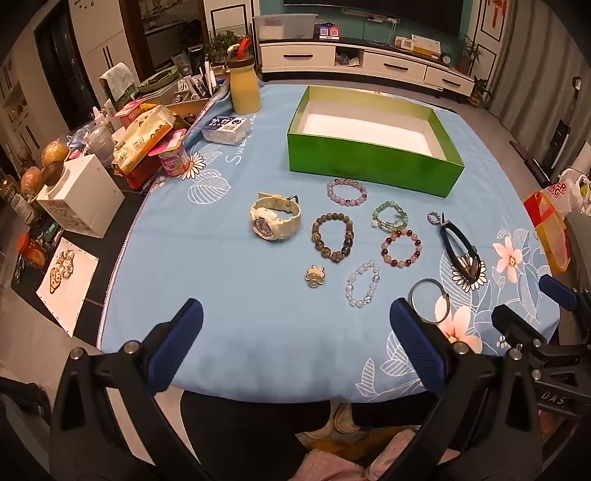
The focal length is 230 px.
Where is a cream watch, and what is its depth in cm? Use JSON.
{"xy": [267, 224], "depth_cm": 26.1}
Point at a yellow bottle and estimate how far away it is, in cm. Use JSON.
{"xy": [245, 91], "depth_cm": 42.7}
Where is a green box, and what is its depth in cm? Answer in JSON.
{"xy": [343, 132], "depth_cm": 41.6}
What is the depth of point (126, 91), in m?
0.398
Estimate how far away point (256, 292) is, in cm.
25.2
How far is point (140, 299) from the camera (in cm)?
24.3
